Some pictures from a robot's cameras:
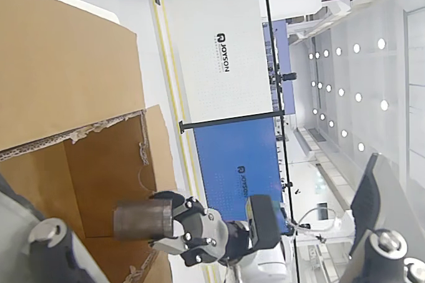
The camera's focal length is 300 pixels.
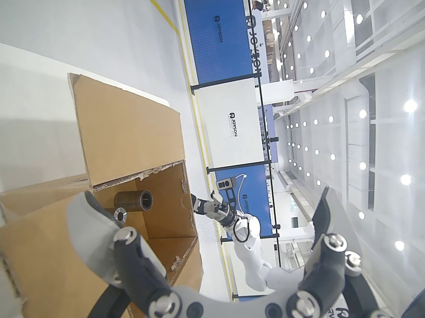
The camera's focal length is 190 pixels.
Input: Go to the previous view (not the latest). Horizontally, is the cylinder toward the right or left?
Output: left
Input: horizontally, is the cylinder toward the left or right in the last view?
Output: left
